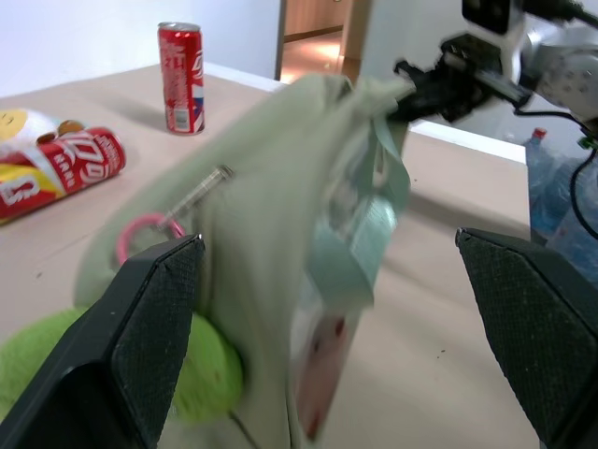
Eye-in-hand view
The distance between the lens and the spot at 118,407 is 2 inches.
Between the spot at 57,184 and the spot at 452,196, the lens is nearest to the spot at 57,184.
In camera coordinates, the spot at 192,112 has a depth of 19 inches.
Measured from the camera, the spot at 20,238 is 13 inches away.
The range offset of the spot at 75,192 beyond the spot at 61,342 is 13 inches.
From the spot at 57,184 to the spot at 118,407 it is 14 inches.
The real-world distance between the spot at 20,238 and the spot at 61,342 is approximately 13 inches.
